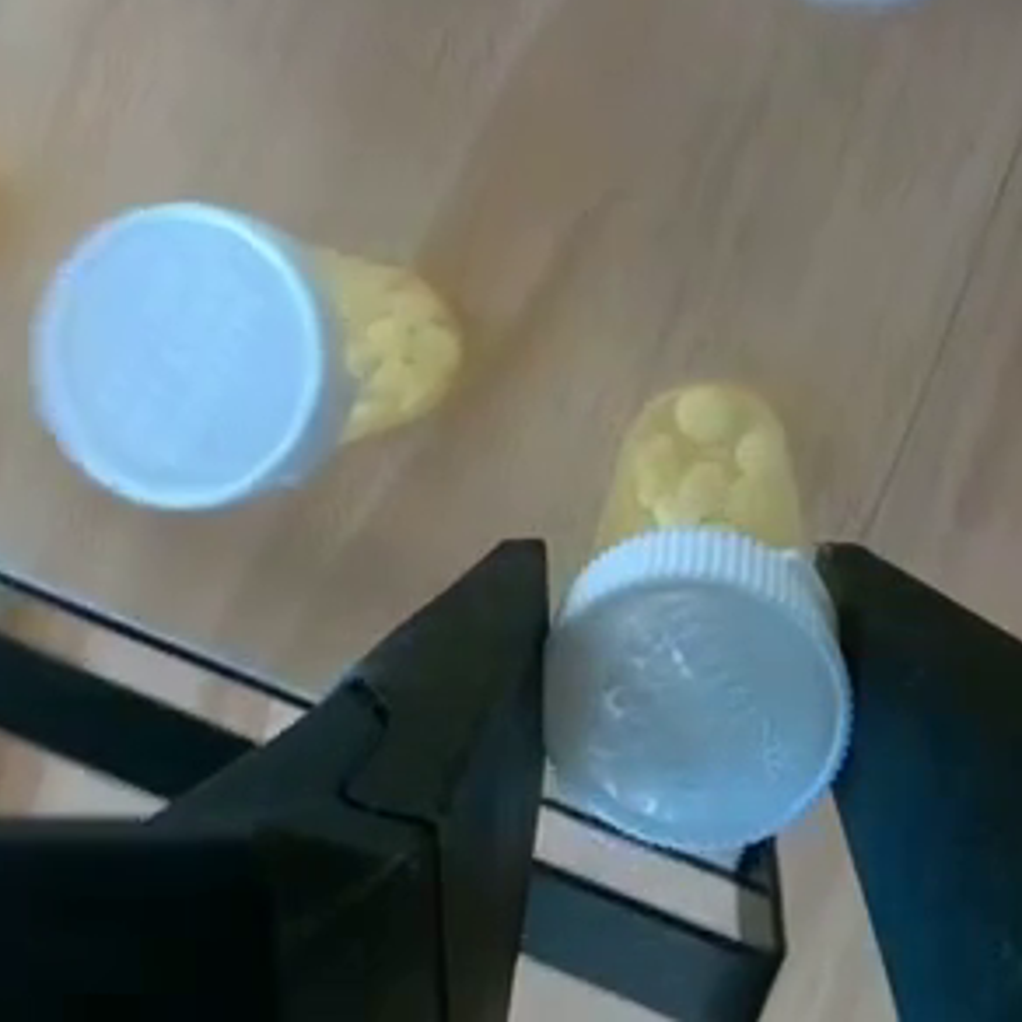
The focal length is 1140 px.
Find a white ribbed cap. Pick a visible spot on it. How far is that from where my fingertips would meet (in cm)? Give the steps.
Where the fingertips would meet: pixel (701, 600), depth: about 11.0 cm
White ribbed cap: pixel (701, 691), depth: about 8.8 cm
Ahead = object depth - fingertip depth = 8.8 - 11.0 = -2.2 cm
Right of the fingertips: about -0.2 cm
Down from the fingertips: about 0.3 cm
Total distance = sqrt(ahead^2 + right^2 + down^2) = sqrt((-2.2)^2 + (-0.2)^2 + 0.3^2) = 2.2 cm
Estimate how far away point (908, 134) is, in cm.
14.9
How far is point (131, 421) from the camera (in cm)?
9.9
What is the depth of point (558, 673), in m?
0.090
